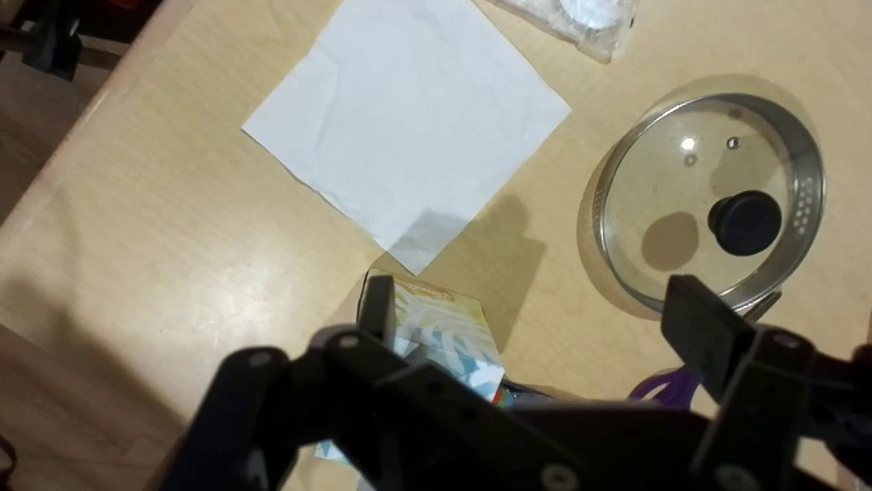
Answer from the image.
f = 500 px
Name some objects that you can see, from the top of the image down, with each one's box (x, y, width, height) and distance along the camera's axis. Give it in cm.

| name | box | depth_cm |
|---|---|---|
| white paper napkin | [243, 0, 327, 274] | 43.4 |
| glass pot lid | [593, 94, 231, 216] | 47.3 |
| colorful cardboard box | [315, 276, 190, 185] | 39.1 |
| purple scissors | [628, 291, 153, 120] | 52.0 |

